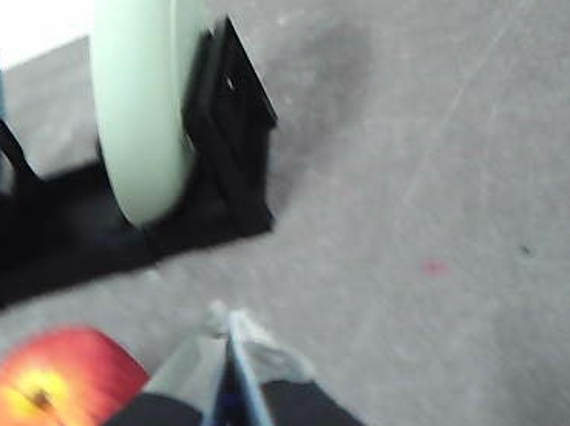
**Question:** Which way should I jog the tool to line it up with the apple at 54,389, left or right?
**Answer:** I'm going with left.

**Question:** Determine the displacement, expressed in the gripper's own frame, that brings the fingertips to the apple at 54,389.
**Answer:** Go 0.064 m to the left, 0.086 m down and 0.096 m forward.

